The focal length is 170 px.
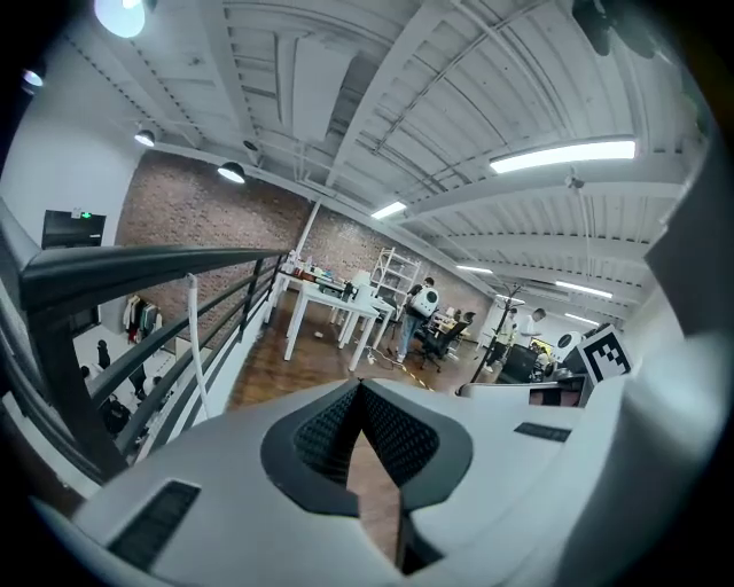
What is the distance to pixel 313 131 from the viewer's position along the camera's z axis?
70.49 inches

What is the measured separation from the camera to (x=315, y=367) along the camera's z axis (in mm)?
1676

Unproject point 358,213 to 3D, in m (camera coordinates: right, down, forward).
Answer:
(-0.138, -2.017, 4.381)

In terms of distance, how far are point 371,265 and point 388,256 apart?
1.837ft

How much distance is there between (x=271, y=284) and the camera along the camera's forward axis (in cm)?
250.6

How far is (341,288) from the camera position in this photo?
70.39 inches

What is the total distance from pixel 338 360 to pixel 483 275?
203.95 inches

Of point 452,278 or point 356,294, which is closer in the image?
point 356,294

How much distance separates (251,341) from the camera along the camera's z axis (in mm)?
1570

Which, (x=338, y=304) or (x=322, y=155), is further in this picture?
(x=322, y=155)

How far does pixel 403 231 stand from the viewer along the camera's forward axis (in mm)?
4515

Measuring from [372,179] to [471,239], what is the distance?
2.782 meters

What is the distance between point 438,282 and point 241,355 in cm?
518.8

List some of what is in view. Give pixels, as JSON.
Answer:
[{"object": "white stick", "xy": [196, 345]}]

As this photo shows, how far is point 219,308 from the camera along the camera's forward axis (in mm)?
3513

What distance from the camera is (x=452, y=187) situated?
249.4 cm

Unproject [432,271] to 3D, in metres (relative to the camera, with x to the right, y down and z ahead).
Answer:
(2.157, -0.571, 5.147)

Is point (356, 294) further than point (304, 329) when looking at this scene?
No
